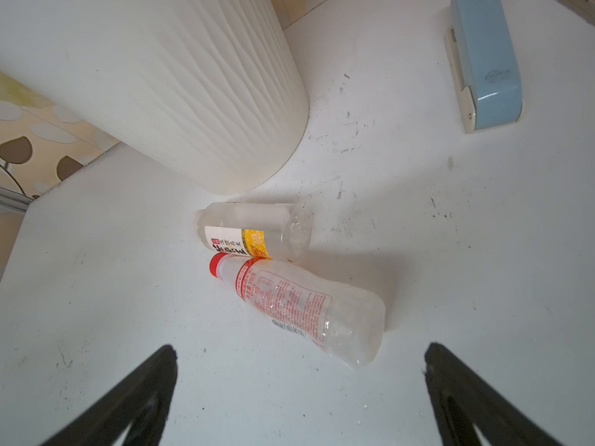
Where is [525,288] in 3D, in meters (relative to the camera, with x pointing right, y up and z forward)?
(0.178, -0.048, 0.194)

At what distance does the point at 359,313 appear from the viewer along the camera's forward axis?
183 mm

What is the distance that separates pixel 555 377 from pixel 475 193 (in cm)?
13.9

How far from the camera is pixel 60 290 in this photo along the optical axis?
0.480 meters

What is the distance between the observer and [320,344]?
0.196m

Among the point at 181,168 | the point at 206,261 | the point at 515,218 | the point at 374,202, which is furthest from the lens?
the point at 206,261

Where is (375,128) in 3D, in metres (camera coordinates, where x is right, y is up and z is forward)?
(0.096, 0.110, 0.303)

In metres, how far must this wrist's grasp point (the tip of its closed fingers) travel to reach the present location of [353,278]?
0.168

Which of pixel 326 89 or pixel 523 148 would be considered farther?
pixel 326 89

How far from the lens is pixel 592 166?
0.200 metres

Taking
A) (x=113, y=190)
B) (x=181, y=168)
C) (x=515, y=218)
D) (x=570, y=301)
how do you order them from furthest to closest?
(x=113, y=190) > (x=181, y=168) > (x=515, y=218) > (x=570, y=301)

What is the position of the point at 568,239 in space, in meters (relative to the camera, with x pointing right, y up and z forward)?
(0.212, -0.012, 0.192)

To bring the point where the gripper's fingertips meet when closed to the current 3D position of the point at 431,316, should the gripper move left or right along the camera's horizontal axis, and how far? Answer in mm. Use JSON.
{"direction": "right", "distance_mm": 115}

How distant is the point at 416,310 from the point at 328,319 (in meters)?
0.087

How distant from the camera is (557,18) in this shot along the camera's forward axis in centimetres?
25.2

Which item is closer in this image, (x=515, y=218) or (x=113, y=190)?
(x=515, y=218)

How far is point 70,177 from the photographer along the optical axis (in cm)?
65.0

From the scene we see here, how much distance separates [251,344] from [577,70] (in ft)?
1.348

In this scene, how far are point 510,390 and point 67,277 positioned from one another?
662 millimetres

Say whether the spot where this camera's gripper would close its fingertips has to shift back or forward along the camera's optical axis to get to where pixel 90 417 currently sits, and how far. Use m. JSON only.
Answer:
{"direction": "back", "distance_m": 0.033}

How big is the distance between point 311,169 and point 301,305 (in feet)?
0.572

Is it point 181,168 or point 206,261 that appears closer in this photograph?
point 181,168

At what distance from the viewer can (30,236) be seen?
2.043ft

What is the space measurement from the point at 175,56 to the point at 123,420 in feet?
0.716

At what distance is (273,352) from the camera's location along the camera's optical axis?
10.36 inches

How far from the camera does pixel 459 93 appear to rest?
0.263 meters

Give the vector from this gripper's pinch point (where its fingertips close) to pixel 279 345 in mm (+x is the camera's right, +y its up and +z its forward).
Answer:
(-19, -71, 168)
